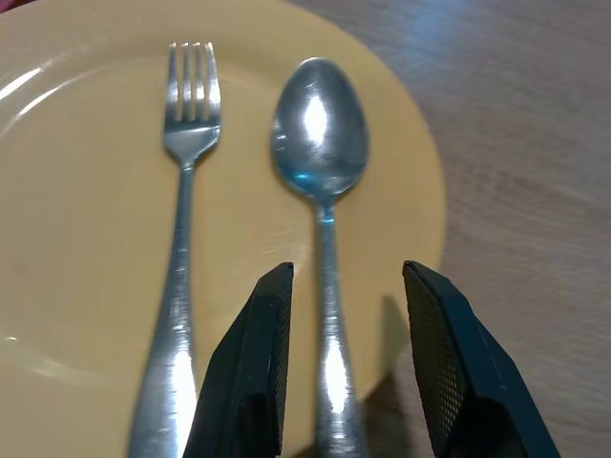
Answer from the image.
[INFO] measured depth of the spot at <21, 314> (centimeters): 11.5
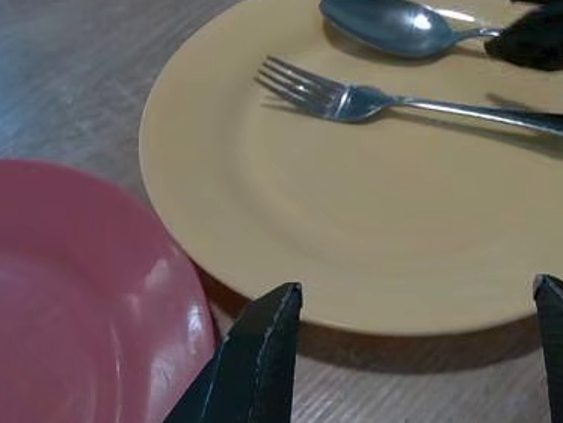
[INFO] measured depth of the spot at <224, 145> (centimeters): 27.5
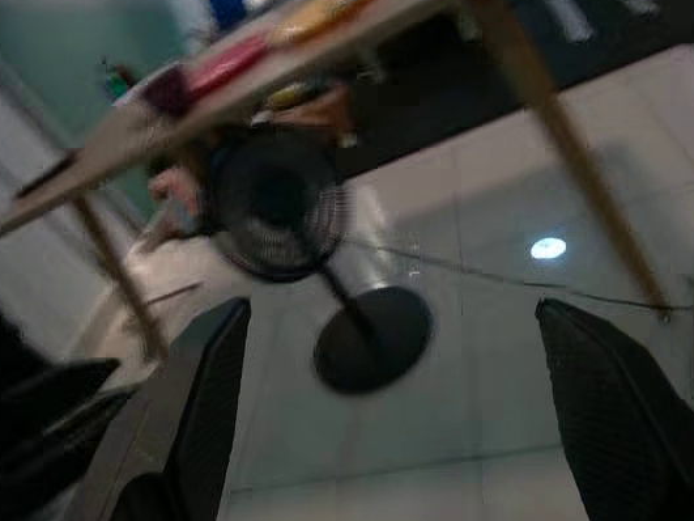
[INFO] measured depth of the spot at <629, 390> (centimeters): 8.0
